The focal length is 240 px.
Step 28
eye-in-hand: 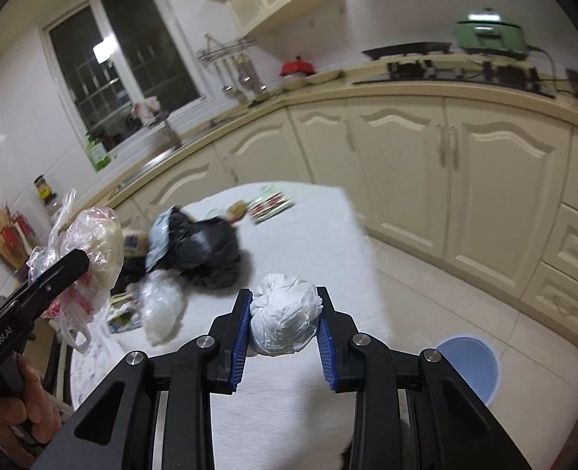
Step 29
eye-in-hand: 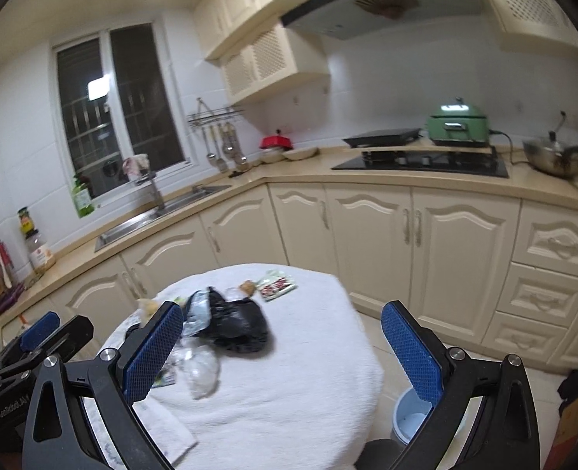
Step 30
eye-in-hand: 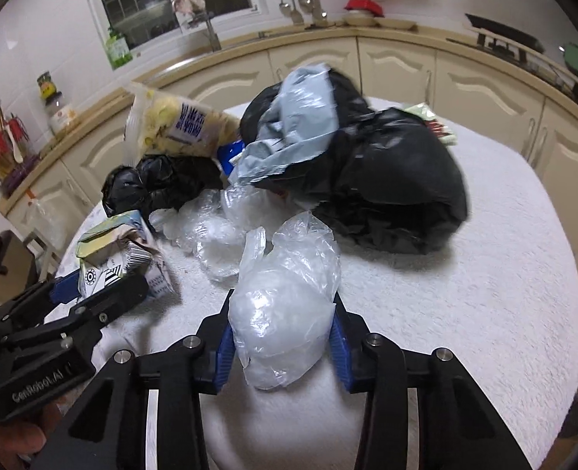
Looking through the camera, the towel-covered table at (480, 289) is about 11.1 cm away.
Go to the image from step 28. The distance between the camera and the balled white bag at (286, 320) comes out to 9.1 cm.
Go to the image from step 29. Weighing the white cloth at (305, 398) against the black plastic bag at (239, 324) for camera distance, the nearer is the white cloth.
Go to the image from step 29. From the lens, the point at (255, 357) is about 33.7 cm away.
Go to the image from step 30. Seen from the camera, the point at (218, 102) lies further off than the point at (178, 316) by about 59.2 cm.
